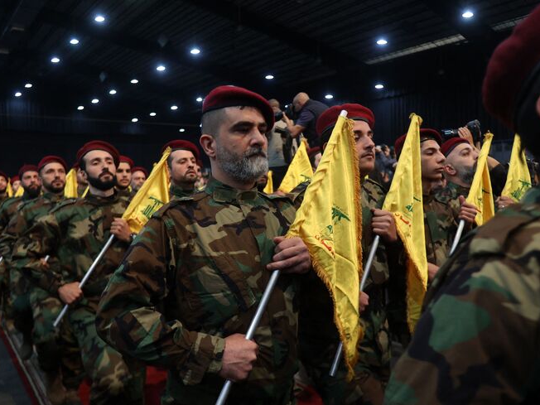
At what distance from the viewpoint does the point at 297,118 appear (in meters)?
5.50

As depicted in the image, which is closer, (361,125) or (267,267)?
(267,267)

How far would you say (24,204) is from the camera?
16.6 ft

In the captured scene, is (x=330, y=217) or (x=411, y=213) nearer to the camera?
(x=330, y=217)

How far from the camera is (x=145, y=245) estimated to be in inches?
76.1

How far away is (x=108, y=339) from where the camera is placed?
6.24 ft

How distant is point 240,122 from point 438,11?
8.96 metres

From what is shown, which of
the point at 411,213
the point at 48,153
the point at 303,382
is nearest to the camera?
the point at 411,213

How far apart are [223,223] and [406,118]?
12922mm

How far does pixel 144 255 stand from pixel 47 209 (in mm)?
3428

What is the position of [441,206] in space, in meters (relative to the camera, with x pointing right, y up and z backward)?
(1.37, -0.03, -3.76)

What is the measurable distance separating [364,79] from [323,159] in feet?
41.8

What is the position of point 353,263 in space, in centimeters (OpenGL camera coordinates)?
(42, -31, -242)

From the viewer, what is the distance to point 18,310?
476cm

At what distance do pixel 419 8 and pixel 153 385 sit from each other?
9.35m

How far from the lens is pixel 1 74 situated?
19.2 metres

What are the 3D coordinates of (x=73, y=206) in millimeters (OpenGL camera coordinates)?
(-1640, -35, -4050)

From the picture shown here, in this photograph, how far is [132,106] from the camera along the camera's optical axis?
915 inches

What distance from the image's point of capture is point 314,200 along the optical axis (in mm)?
2408

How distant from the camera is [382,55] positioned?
13725 millimetres

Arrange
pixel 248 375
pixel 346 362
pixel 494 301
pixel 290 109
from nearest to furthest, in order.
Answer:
pixel 494 301 → pixel 248 375 → pixel 346 362 → pixel 290 109

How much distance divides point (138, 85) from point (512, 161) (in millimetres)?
17317

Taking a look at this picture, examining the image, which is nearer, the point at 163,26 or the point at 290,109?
the point at 290,109
